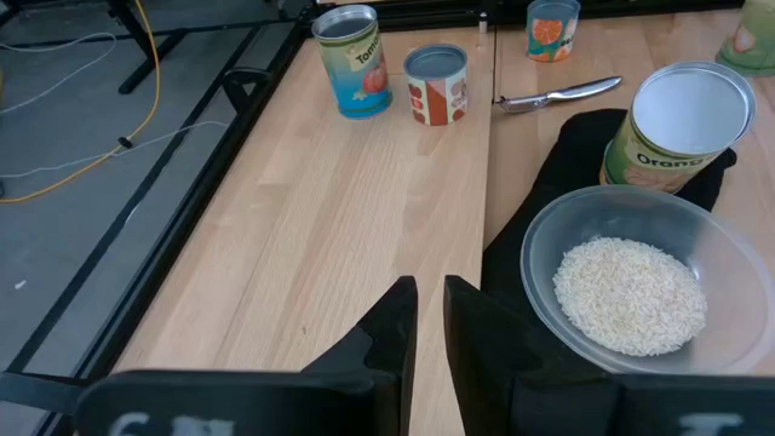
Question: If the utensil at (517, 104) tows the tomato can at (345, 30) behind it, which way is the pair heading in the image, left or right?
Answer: right

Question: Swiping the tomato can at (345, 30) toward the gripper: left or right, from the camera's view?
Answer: right

